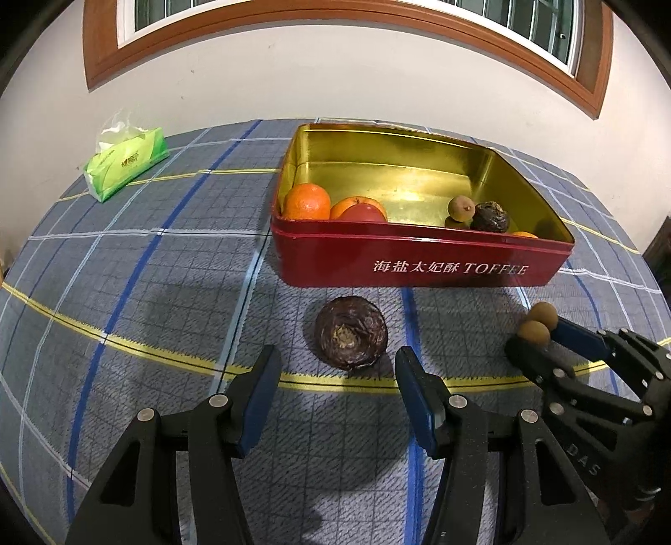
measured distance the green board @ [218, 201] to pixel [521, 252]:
Not in frame
